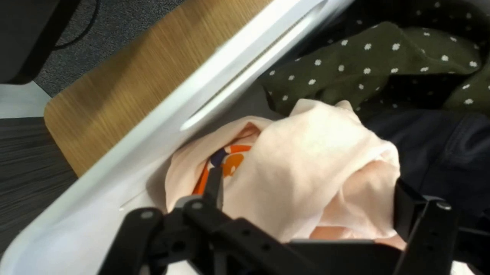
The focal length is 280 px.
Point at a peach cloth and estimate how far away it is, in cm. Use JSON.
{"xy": [312, 180], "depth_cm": 13.9}
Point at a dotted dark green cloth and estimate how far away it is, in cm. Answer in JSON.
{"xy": [409, 63], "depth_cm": 16.2}
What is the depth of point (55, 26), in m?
0.172
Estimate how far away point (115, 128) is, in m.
0.270
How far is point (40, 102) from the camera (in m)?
0.957
